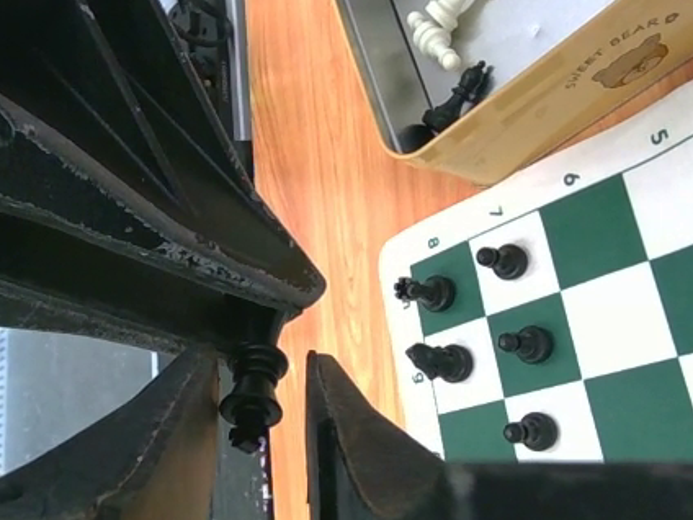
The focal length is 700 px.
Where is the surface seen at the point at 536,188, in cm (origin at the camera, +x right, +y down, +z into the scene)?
(8.1, -3.0, 31.0)

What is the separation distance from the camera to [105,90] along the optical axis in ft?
0.435

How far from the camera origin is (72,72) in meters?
0.134

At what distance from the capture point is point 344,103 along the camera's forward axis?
412 millimetres

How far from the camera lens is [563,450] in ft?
0.937

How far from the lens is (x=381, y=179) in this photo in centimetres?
38.1

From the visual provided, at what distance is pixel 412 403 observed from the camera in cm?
34.4

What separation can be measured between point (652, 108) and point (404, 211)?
127 millimetres

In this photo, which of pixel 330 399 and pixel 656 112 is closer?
pixel 330 399

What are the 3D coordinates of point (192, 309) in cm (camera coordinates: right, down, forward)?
(-3.4, 1.1, 15.0)

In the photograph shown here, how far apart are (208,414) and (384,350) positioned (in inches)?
9.34

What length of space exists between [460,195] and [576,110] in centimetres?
7.3

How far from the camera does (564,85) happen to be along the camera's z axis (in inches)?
10.54

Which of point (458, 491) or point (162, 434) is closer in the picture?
point (458, 491)

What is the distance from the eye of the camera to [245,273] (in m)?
0.138

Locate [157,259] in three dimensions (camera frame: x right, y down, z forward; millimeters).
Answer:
(-36, 0, 129)

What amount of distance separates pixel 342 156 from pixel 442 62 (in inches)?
3.56

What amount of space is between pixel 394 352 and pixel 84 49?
25.2cm

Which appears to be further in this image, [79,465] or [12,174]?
[12,174]

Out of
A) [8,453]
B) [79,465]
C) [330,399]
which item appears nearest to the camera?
[79,465]

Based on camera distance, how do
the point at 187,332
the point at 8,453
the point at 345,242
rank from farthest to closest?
1. the point at 8,453
2. the point at 345,242
3. the point at 187,332

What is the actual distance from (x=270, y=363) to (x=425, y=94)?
24.5cm

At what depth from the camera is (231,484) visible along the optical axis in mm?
441
